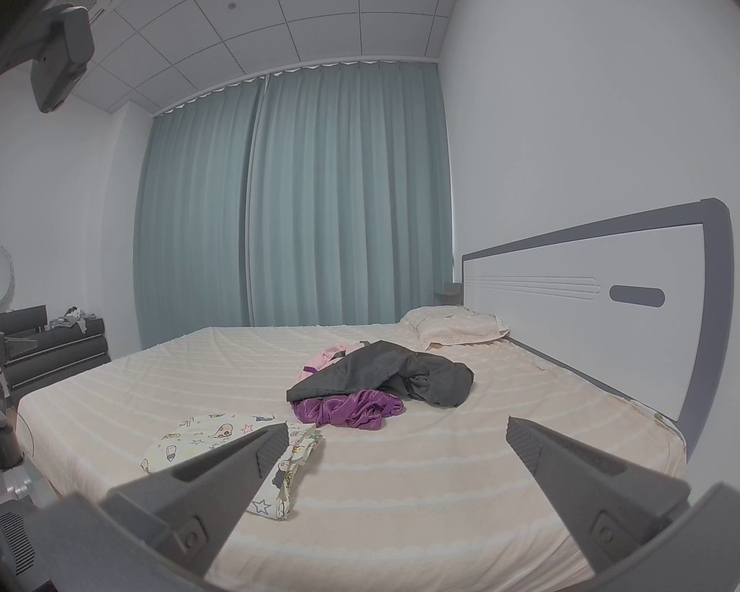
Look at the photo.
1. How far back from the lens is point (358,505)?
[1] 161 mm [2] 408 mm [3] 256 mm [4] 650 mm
[3] 256 mm
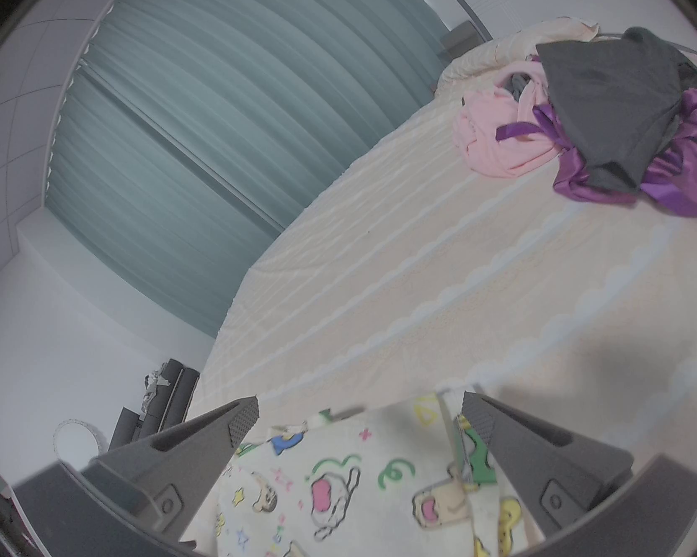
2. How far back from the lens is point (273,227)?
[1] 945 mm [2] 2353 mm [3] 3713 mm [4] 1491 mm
[4] 1491 mm
